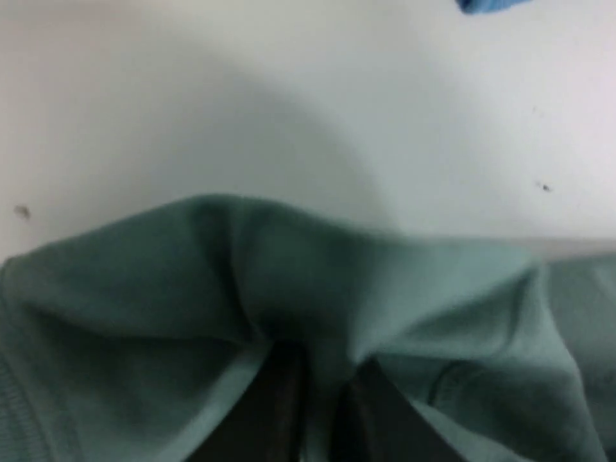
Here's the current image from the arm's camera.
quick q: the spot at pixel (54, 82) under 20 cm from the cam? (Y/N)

Y

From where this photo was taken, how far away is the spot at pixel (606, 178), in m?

0.191 m

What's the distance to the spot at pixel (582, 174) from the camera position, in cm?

18.7 cm

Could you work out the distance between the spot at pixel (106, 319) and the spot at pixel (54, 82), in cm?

5.2 cm

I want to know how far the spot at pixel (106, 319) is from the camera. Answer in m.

0.120 m

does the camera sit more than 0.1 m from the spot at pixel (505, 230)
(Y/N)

Y

